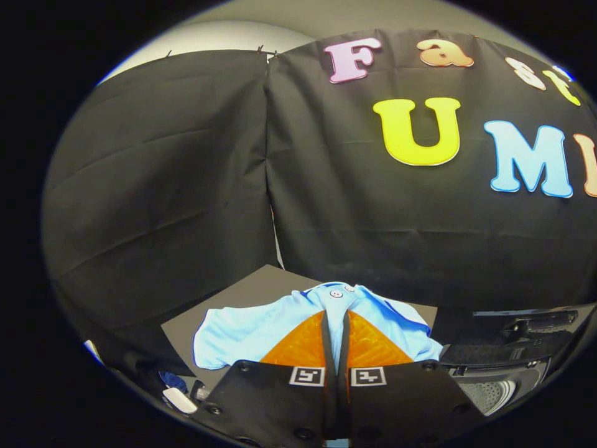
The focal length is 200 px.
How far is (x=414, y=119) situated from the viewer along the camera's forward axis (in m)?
0.56

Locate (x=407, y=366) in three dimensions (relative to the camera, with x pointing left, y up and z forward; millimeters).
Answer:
(-40, -67, 54)

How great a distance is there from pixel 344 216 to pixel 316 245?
19.5cm

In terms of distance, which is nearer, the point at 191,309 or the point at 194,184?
the point at 191,309

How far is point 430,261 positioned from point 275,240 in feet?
2.19

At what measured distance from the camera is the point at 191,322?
28.0 cm

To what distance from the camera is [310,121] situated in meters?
0.74

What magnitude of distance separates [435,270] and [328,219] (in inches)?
20.00

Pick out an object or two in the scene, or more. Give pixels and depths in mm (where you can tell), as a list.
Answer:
- dark mat [229,298]: 345 mm
- light blue shirt [247,333]
- dark washing machine [527,348]
- perforated drum [490,392]

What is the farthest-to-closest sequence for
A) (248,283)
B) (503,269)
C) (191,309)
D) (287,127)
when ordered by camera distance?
(287,127) > (503,269) > (248,283) > (191,309)

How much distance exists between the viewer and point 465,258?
56.0cm

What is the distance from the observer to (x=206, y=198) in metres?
0.73

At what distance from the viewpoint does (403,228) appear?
0.70m

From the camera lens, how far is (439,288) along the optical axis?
652 millimetres

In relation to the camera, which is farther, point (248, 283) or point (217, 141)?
point (217, 141)

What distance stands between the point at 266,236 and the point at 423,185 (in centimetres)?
67.5

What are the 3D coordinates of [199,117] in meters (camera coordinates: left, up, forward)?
(0.428, 0.489, 0.645)

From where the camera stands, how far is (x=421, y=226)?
65.7 cm
